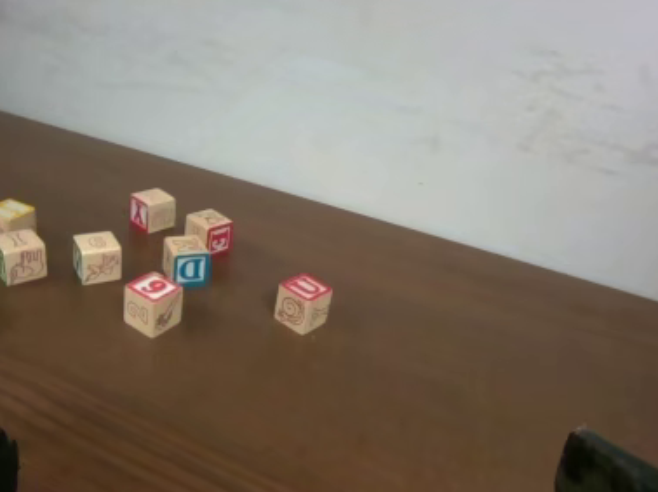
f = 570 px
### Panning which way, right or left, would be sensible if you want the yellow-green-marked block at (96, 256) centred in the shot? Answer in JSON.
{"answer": "left"}

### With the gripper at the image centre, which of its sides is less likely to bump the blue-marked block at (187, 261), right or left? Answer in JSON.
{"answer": "right"}

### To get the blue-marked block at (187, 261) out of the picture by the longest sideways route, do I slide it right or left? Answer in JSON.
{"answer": "right"}

